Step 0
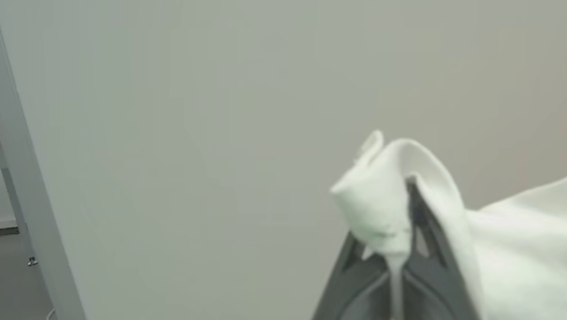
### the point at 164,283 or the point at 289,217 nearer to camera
the point at 289,217

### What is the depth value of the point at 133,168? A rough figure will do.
43 centimeters

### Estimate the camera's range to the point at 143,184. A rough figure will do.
43 centimeters

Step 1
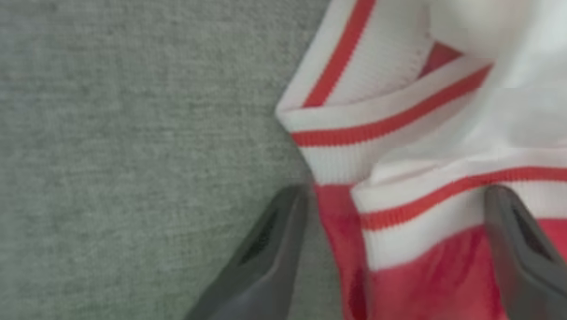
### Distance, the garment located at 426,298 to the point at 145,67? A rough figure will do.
7 centimeters

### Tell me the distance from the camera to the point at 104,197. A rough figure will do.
9 centimeters

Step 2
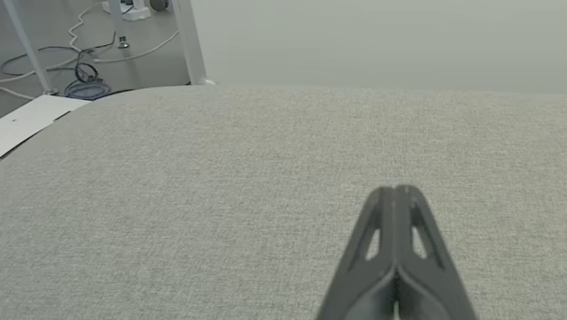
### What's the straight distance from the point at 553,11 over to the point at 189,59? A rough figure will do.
56 centimeters

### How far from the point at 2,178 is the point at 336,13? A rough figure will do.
46 centimeters

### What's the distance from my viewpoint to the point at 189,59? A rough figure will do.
79 centimeters

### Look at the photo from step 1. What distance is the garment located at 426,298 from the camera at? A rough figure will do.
10 centimeters

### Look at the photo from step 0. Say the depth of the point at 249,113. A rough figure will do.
38 centimeters

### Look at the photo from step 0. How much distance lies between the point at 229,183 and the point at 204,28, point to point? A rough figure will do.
13 centimeters

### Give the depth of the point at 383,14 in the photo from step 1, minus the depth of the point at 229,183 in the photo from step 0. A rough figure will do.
-32 centimeters

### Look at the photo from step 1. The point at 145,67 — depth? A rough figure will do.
9 centimeters

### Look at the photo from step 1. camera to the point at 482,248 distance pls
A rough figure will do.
10 centimeters

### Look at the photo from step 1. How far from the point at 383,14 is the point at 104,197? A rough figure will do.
6 centimeters

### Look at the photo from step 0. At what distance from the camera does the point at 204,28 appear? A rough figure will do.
37 centimeters

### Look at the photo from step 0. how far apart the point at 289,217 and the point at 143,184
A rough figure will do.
14 centimeters

